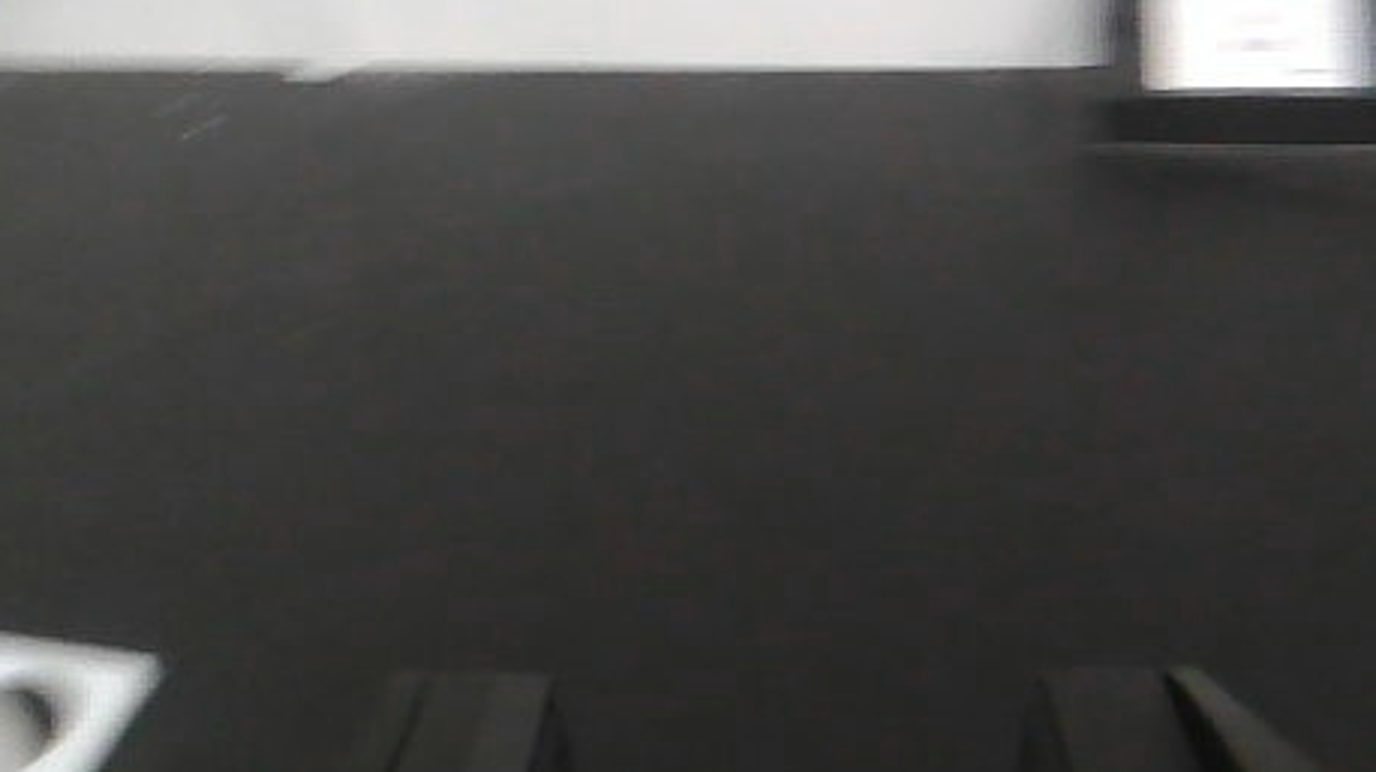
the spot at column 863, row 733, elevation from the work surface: 0 inches
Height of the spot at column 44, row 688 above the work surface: 4 inches
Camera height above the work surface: 13 inches
